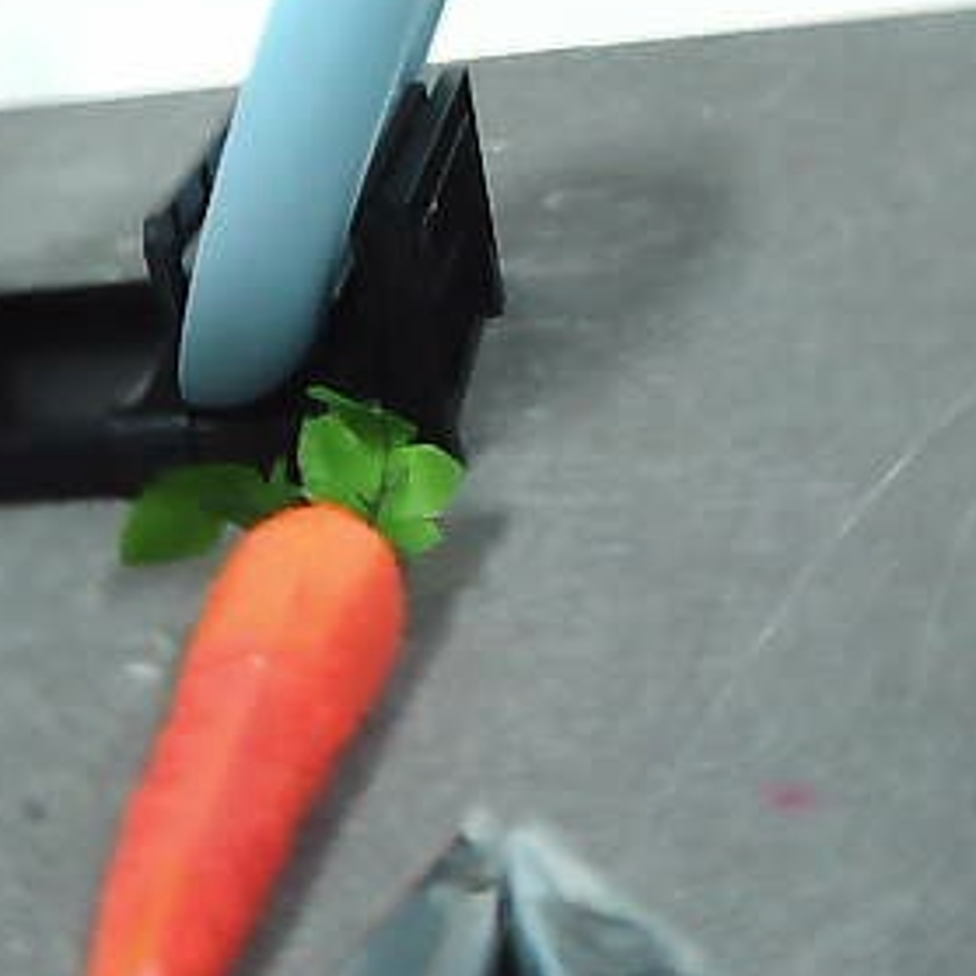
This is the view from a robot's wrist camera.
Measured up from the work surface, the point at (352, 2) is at 128 mm.
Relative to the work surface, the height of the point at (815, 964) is 0 mm.
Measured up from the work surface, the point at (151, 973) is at 15 mm.
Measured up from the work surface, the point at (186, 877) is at 21 mm.
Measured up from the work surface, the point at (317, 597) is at 31 mm.
